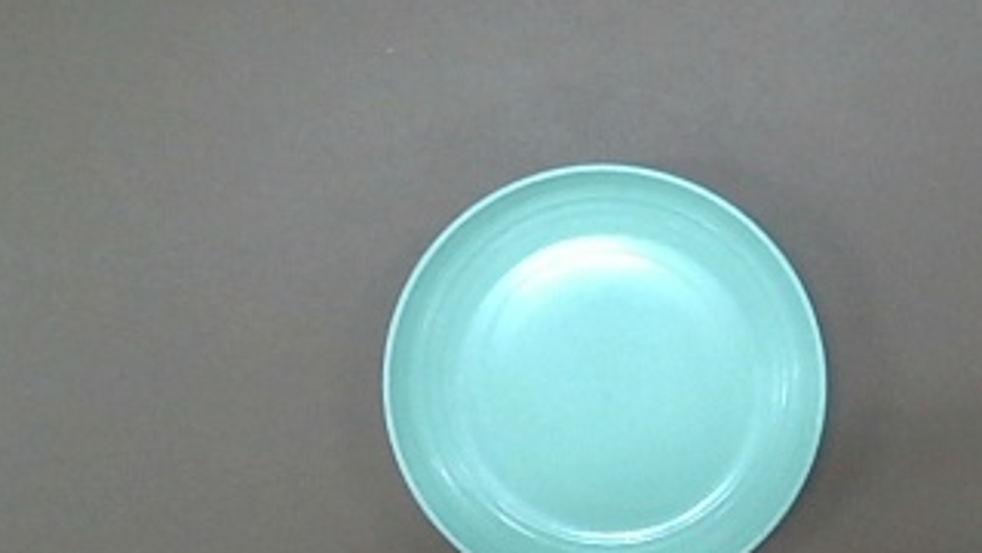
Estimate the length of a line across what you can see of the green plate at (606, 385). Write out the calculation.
Physical span ≈ 19.9 cm
Opposite edges: (382, 385), (827, 385)
Apparent span = 827 − 382 = 445 px
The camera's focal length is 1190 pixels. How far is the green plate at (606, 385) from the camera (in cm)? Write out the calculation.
Distance = focal length × physical span ÷ apparent span = 1190 × 19.9 ÷ 445 = 53.2 cm
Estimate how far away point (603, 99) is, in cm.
54.4
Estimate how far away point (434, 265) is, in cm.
53.2
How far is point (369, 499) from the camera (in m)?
0.565
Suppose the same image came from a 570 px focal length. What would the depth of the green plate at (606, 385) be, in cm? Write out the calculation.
Distance = focal length × physical span ÷ apparent span = 570 × 19.9 ÷ 445 = 25.5 cm
